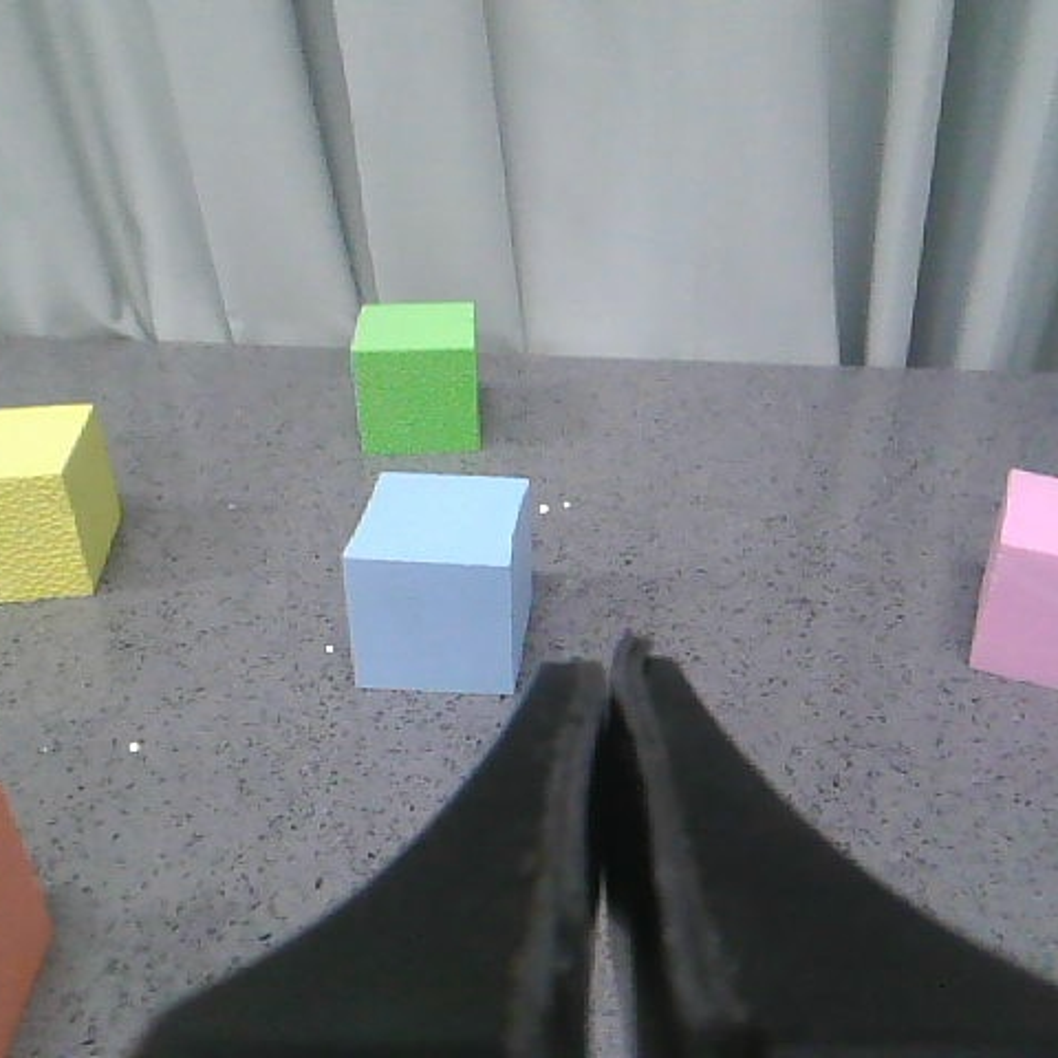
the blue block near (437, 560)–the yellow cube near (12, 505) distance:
18.4 centimetres.
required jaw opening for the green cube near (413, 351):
6.0 centimetres.
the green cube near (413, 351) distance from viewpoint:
53.6 centimetres.
